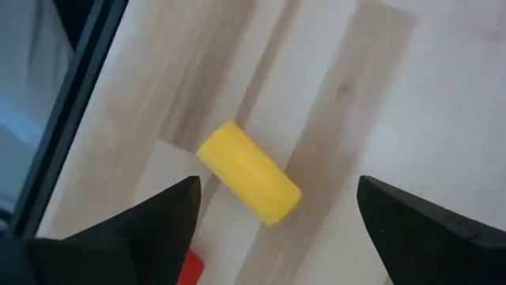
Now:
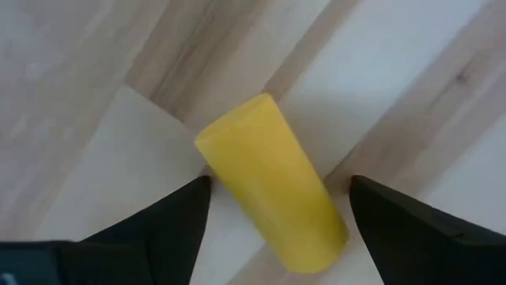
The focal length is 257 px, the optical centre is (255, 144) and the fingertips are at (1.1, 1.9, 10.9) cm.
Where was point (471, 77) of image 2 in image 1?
[351, 87]
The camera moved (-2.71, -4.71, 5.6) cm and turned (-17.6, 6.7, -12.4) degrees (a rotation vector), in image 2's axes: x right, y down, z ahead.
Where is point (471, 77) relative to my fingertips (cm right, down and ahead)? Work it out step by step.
In image 1: (351, 87)
Lens distortion: small
Corrected for the turn = (351, 87) rotated by (17.6, -6.7, 12.4) degrees = (346, 22)
Parallax in x = 346 − 471 = -125 px
Pixels from centre = 346 − 255 = 91 px
Depth = (focal length × move right − pixels from centre × move ahead) / parallax = (257 × (-2.71) − 91 × 5.6) / (-125) = (-696.47 − 509.6) / (-125) = -1206.07 / (-125) = 9.6 cm
Right of the camera = (x − centre x) × depth / focal length = (471 − 255) × 9.6 / 257 = 8.1 cm
Down from the camera = (y − centre y) × depth / focal length = (77 − 144) × 9.6 / 257 = -2.5 cm
From the fingertips = (right, down, depth) − fingertips = (8.1, -2.5, 9.6) − (1.1, 1.9, 10.9) = (7.0, -4.4, -1.3) cm
Would the fingertips close on that exact spot? no
